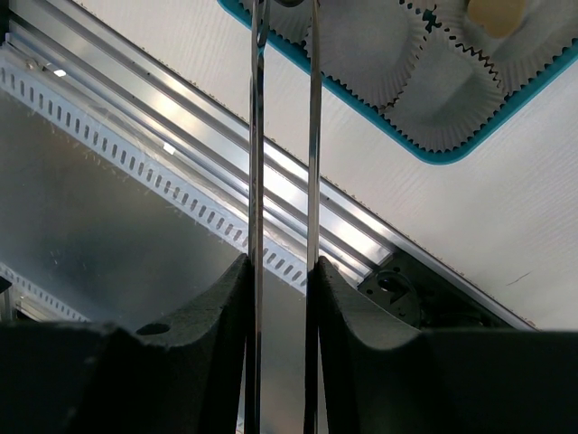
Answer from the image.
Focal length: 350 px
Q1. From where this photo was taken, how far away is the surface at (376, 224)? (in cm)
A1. Close to 31.4 centimeters.

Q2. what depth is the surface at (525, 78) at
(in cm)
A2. Around 19.4 centimeters.

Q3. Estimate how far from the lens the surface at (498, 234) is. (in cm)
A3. It's roughly 28.4 centimeters from the lens.

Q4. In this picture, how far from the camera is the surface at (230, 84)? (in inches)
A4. Roughly 11.3 inches.

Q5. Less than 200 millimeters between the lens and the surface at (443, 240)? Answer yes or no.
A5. No.

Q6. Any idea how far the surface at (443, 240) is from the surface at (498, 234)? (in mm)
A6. Somewhere around 42 millimeters.

